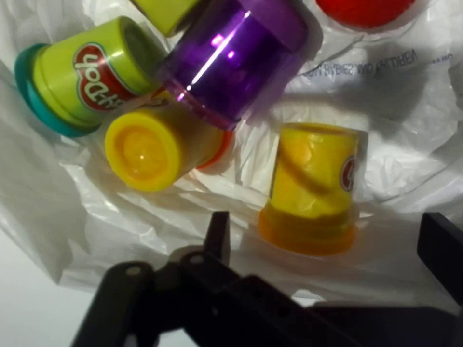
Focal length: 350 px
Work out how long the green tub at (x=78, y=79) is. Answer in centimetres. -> 6
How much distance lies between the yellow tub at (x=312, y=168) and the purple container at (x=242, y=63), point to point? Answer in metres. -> 0.05
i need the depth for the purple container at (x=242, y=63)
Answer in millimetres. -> 143
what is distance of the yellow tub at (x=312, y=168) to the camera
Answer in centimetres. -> 16
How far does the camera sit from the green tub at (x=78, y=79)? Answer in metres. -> 0.16
